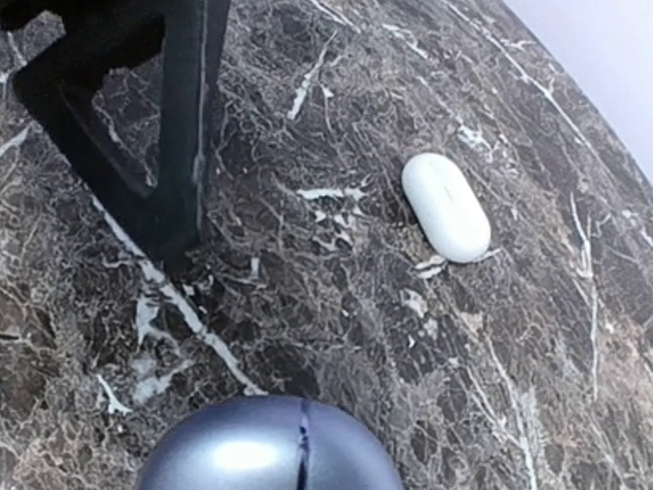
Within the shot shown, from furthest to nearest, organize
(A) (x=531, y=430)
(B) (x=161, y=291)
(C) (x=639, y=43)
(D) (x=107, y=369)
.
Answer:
(C) (x=639, y=43)
(A) (x=531, y=430)
(B) (x=161, y=291)
(D) (x=107, y=369)

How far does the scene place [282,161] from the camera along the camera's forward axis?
281 mm

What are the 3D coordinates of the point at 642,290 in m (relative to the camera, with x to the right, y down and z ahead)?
(0.245, 0.030, 0.375)

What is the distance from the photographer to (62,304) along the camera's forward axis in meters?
0.19

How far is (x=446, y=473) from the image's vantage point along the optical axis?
8.78 inches

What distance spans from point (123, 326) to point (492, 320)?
18.9 centimetres

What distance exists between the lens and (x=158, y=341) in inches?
7.95

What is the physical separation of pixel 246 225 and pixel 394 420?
11.0 centimetres

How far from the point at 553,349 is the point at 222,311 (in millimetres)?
192

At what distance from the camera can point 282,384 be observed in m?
0.21

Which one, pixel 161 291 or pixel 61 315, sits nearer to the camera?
pixel 61 315

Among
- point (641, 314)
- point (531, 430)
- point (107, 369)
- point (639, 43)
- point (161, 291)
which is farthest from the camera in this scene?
point (639, 43)

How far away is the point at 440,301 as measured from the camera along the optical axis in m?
0.28

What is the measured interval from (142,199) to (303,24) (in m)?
0.28

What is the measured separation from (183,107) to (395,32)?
334mm

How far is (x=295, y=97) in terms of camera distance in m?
0.32

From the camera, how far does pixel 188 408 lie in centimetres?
19.2

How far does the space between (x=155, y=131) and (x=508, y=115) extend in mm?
284

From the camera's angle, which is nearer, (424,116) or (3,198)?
(3,198)

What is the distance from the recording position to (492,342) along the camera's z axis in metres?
0.28

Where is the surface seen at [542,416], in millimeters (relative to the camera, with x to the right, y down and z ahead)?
(116, 87, 264)

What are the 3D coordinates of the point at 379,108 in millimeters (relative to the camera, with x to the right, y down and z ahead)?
(35, -87, 343)

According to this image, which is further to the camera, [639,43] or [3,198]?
[639,43]
